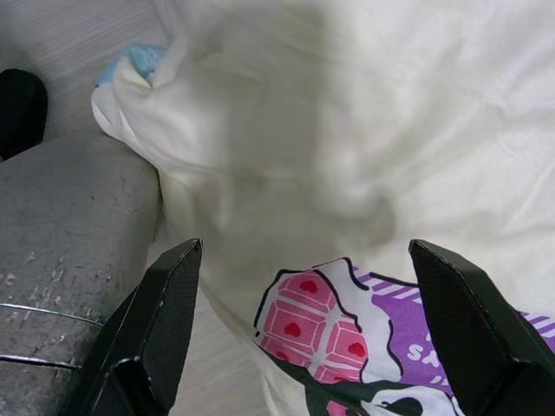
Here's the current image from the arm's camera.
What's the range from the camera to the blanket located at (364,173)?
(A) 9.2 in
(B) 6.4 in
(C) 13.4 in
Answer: (B) 6.4 in
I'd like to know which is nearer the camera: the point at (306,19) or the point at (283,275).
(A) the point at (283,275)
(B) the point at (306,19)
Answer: (B) the point at (306,19)
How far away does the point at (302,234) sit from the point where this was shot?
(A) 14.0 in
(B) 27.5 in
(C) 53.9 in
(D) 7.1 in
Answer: (D) 7.1 in
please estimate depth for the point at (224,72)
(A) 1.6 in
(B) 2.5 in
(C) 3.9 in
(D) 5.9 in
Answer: (D) 5.9 in
